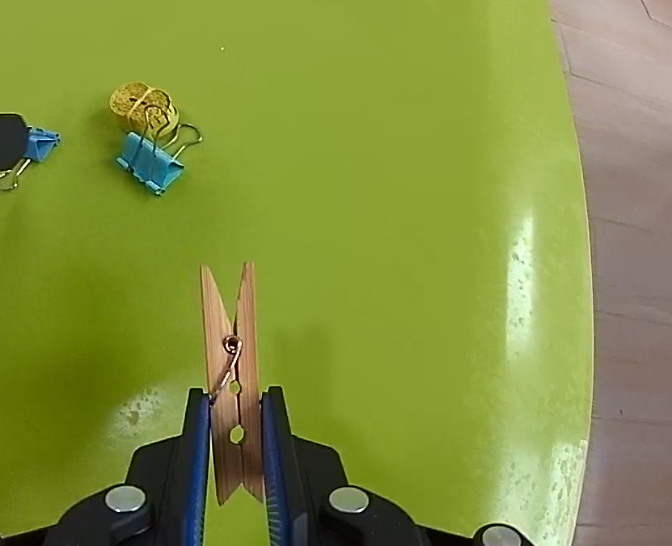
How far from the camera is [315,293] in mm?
176

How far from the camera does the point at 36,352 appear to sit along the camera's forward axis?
0.529 feet

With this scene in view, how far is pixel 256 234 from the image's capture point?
0.597 feet

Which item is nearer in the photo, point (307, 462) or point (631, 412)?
point (307, 462)

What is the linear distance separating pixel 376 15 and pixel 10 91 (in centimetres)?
19.0

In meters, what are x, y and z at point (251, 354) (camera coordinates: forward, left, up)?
(0.118, 0.020, -0.020)

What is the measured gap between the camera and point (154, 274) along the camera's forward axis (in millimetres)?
174

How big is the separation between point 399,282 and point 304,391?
5.2cm

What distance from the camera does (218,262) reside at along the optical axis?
17.7 cm

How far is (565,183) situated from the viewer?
8.14 inches

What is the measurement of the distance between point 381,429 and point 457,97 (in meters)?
0.144

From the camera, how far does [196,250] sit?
0.586ft

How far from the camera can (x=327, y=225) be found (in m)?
0.185

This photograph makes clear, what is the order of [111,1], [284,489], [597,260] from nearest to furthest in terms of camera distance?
[284,489] < [111,1] < [597,260]

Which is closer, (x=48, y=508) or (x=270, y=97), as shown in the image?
(x=48, y=508)

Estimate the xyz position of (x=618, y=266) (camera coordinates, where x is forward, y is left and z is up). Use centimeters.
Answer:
(61.3, -39.7, 1.1)

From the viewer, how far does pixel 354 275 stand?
0.179 metres

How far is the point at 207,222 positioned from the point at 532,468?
15.3 cm

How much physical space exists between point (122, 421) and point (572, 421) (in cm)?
16.7

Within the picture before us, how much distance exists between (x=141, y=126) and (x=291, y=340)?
104 mm

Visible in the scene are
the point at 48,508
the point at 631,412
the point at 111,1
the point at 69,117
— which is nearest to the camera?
the point at 48,508

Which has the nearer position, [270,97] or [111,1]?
[270,97]

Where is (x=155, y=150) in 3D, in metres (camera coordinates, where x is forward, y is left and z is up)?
(0.178, 0.068, 0.048)
